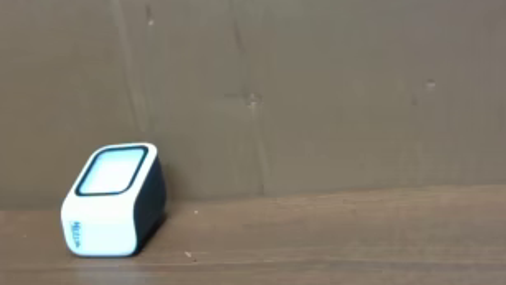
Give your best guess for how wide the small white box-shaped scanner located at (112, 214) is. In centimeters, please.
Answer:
11.3cm
